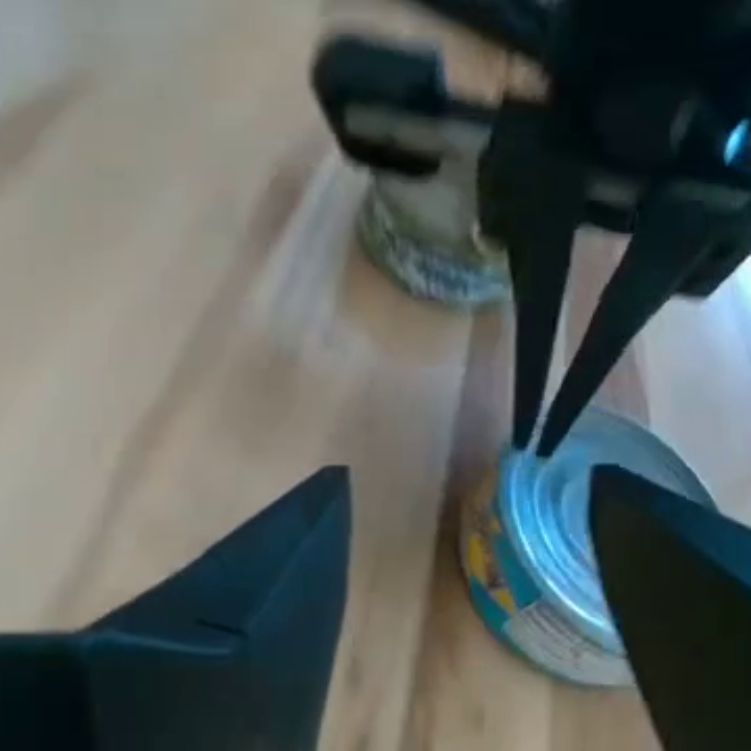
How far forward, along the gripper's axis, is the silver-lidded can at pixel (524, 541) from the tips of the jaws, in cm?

Around 6.0 centimetres to go.

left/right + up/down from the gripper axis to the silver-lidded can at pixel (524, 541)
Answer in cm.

Move the gripper 1.9 centimetres right and 5.0 centimetres down.

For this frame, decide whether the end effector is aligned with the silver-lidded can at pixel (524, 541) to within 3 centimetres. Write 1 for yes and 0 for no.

0

